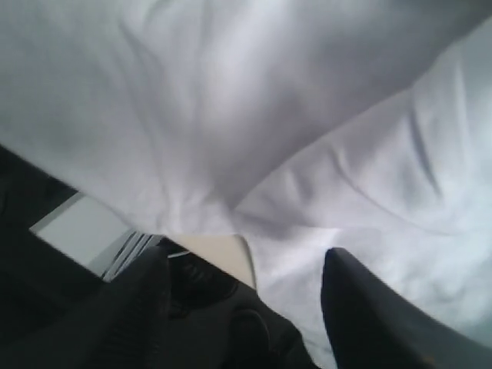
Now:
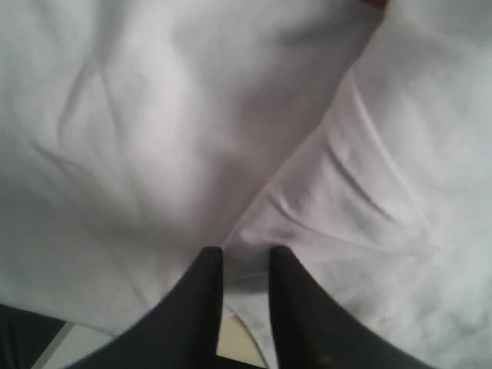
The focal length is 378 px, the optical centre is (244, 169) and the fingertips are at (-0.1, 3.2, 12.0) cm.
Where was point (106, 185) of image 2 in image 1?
[173, 83]
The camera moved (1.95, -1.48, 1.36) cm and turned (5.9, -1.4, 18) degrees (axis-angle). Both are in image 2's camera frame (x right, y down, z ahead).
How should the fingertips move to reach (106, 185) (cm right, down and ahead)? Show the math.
Same point in image 1: (173, 83)
Lens distortion: small
With the camera's turn undone = (173, 83) rotated by (-5.9, 1.4, -18) degrees = (167, 147)
Parallax in x = 167 - 106 = 61 px
Pixels from centre = 167 - 244 = -77 px
Depth = (focal length · move right - pixels from centre · move ahead) / parallax = (378 · 1.95 - (-77) · 1.36) / 61 = (737.1 - (-104.72)) / 61 = 841.82 / 61 = 13.8 cm
Right of the camera = (x - centre x) · depth / focal length = (106 - 244) · 13.8 / 378 = -5.0 cm
Down from the camera = (y - centre y) · depth / focal length = (185 - 169) · 13.8 / 378 = 0.6 cm
Offset = (right, down, depth) - fingertips = (-5.0, 0.6, 13.8) - (-0.1, 3.2, 12.0) = (-4.9, -2.6, 1.8) cm
Would the fingertips close on that exact spot? no
